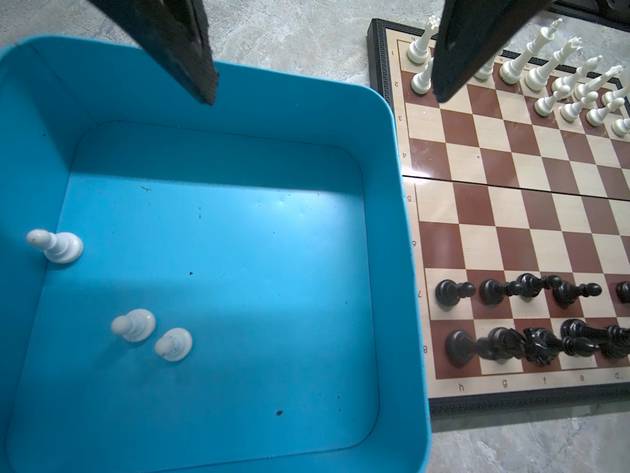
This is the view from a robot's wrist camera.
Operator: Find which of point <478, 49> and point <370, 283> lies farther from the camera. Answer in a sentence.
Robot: Comparing point <370, 283> and point <478, 49>, the more distant object is point <370, 283>.
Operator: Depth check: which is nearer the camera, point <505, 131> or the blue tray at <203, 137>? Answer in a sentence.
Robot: In the comparison between point <505, 131> and the blue tray at <203, 137>, the closer to the camera is the blue tray at <203, 137>.
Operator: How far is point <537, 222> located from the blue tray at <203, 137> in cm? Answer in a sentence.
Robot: The Euclidean distance from point <537, 222> to the blue tray at <203, 137> measures 25.4 cm.
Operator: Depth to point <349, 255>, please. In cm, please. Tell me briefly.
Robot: Along the camera's viewing axis, point <349, 255> is 17.9 cm out.
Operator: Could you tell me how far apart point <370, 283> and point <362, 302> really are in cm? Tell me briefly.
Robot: The 3D distance between point <370, 283> and point <362, 302> comes to 1.3 cm.
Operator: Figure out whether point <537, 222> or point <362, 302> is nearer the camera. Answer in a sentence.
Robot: Out of point <362, 302> and point <537, 222>, closest to the camera is point <362, 302>.
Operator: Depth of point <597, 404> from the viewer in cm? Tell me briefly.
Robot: The distance between the lens and point <597, 404> is 16.9 cm.
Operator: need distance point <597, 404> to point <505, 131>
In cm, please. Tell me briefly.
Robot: The 3D distance between point <597, 404> and point <505, 131> comes to 19.8 cm.
